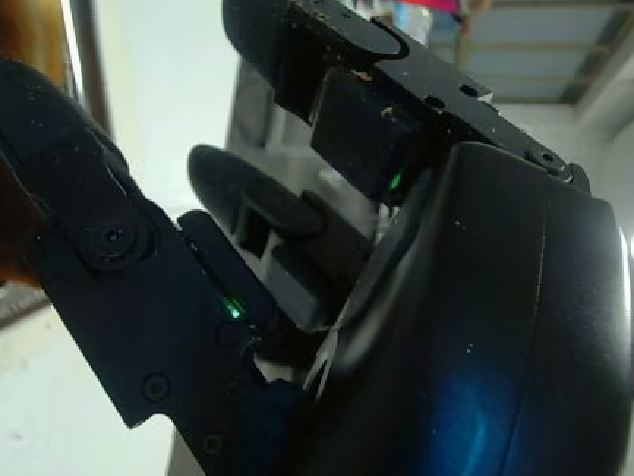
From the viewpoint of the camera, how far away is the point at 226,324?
7.2 cm

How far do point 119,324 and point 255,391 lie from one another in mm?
25

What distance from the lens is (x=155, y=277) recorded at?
7.4 cm

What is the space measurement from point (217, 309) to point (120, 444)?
492 millimetres

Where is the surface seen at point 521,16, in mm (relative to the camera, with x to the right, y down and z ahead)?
(1873, -2020, 4033)

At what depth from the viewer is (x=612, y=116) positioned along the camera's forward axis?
15.348ft

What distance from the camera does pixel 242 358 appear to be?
7.0 cm

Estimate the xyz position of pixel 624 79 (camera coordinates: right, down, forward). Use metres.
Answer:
(2.993, -1.540, 4.279)

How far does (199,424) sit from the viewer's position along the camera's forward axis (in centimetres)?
6.8

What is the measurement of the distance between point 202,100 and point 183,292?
55.9 cm

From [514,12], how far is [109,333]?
478.9cm

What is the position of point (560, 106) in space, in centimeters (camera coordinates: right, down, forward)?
(276.5, -149.9, 501.8)

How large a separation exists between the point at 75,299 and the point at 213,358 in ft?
0.084

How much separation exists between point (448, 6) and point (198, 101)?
1.381m

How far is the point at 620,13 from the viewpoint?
153.66 inches

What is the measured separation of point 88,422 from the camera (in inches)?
16.55

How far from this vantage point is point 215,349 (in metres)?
0.071

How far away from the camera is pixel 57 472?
0.388 meters
